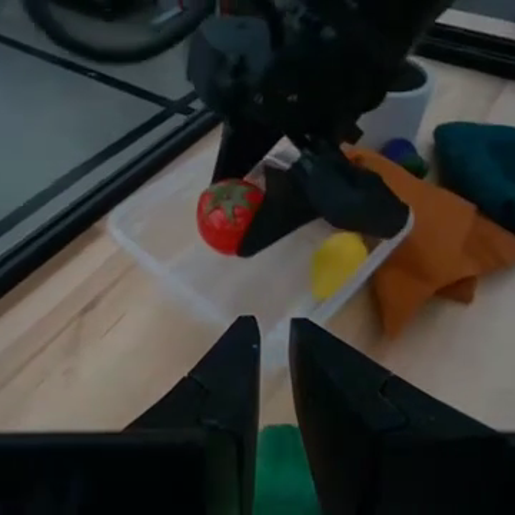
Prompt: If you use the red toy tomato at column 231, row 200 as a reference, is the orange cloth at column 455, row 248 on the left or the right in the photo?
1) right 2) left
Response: 1)

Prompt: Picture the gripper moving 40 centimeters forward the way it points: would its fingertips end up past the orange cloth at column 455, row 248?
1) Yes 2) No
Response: 1)

